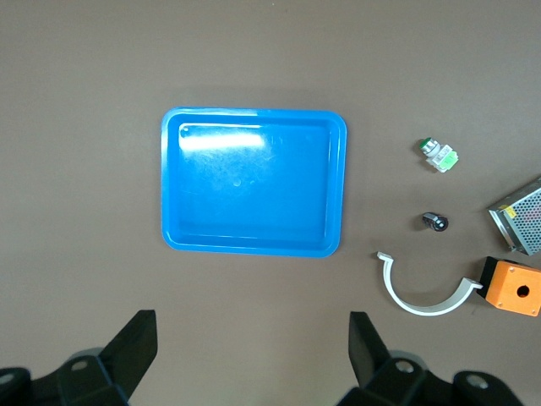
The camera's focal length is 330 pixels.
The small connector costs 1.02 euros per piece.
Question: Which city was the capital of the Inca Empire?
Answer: The capital of the Inca Empire was Cusco.

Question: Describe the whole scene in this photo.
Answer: An empty blue tray lies on a plain grey-brown surface, with black gripper fingers reaching in from the bottom edge. To its right are a small clear and green part, a small black cylinder, a curved white piece, an orange and black box, and a perforated metal case that is partly out of view.

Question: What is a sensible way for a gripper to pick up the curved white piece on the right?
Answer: Grip its thin arc gently

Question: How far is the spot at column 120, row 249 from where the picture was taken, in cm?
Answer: Roughly 65.3 centimetres.

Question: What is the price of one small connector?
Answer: 1.02 euros

